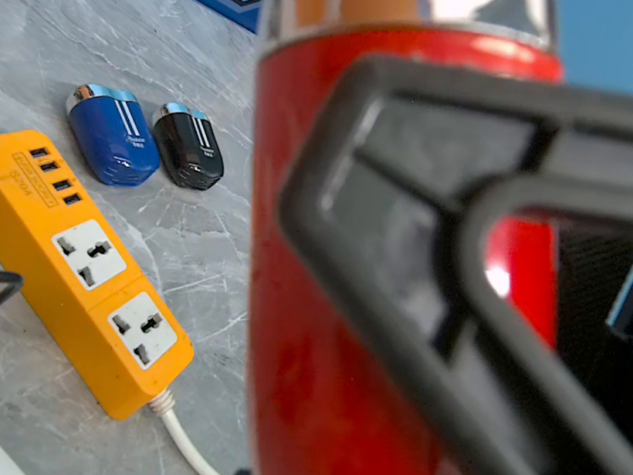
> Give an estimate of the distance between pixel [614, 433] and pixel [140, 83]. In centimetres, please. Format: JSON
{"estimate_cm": 49}
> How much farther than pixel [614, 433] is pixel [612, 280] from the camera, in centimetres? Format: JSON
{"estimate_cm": 7}
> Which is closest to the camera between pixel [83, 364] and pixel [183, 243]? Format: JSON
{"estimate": "pixel [83, 364]"}
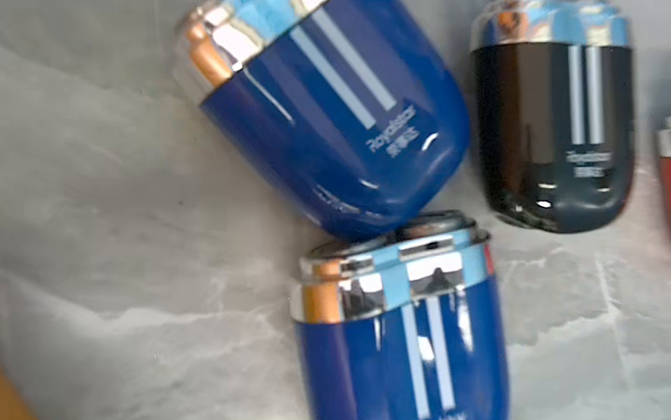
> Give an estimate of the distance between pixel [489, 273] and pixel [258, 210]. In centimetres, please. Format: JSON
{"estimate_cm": 7}
